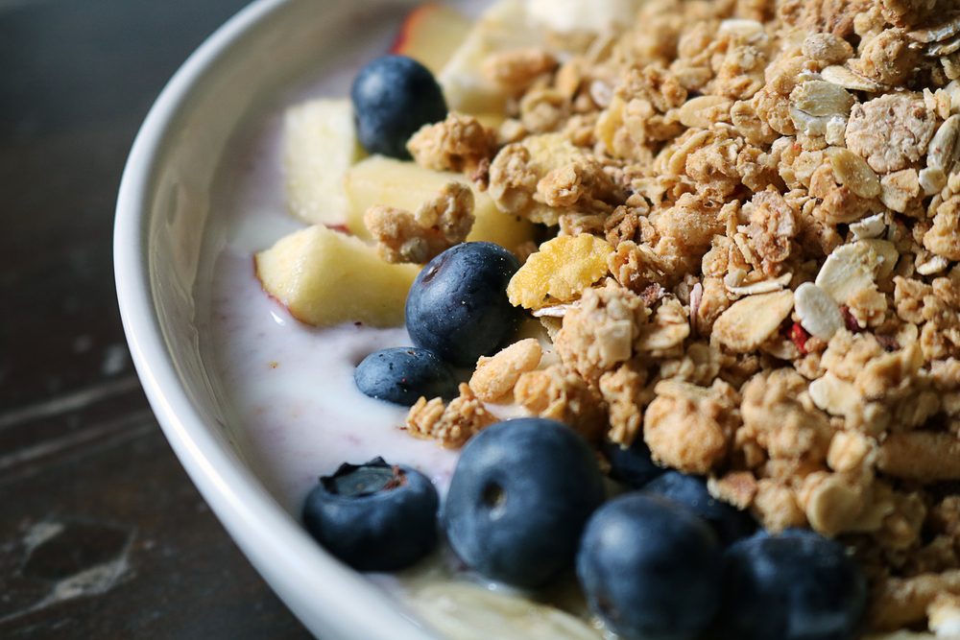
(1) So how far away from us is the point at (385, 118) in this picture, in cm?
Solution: Roughly 20.8 cm from the viewpoint.
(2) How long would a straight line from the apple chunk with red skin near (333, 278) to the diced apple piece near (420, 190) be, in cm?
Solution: roughly 1.8 cm
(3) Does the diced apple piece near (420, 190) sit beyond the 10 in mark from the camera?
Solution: no
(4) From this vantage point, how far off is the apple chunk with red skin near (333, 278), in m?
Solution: Estimated at 0.187 m.
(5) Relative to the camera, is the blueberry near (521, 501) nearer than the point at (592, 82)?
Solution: yes
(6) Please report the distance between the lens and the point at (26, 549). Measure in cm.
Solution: That's 20.5 cm.
